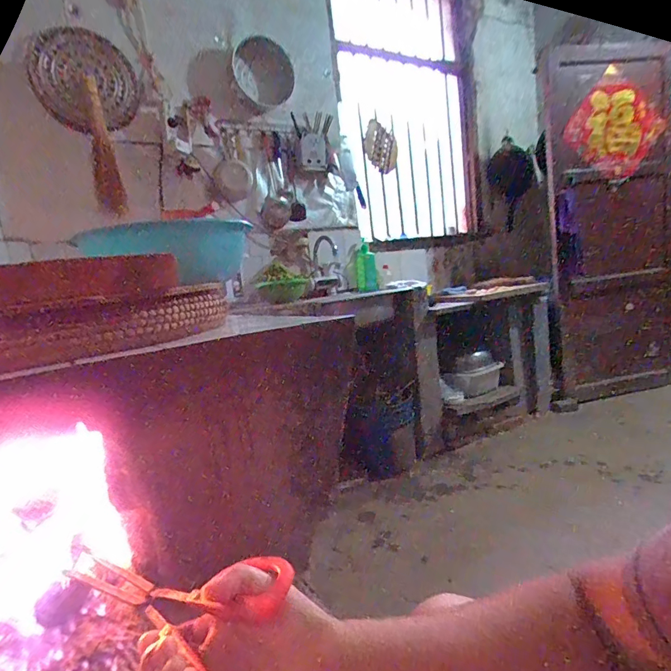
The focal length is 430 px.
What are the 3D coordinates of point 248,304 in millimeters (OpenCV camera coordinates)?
(-304, -109, 1500)

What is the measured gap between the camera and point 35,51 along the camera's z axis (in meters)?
1.322

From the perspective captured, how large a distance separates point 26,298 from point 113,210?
1.174 m

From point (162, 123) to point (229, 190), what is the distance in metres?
0.308

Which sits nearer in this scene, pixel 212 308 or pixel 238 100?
pixel 212 308

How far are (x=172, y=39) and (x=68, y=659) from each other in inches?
66.12

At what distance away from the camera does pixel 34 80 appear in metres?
1.349

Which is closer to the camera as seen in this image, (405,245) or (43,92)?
(43,92)

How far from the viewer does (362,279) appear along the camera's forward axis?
1.935 meters

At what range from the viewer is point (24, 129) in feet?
4.397

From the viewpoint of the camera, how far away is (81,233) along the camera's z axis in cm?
151.2

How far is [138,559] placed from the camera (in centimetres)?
54.9

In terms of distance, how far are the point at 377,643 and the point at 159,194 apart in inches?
63.66

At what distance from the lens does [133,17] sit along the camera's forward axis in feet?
4.647

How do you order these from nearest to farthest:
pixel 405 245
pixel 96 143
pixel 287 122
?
pixel 96 143 → pixel 287 122 → pixel 405 245

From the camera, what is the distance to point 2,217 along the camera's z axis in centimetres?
136.4

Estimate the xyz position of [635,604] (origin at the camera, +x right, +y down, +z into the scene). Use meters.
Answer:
(0.195, 0.174, 0.278)

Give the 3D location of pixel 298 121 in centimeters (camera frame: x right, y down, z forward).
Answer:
(-14.0, -82.0, 164.4)

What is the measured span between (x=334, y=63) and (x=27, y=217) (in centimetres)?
128.9

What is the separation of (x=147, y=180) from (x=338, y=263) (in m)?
0.784

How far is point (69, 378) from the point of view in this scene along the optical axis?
48.6 centimetres

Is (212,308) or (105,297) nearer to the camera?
(105,297)

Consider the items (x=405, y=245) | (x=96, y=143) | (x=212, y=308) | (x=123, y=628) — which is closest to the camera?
(x=123, y=628)
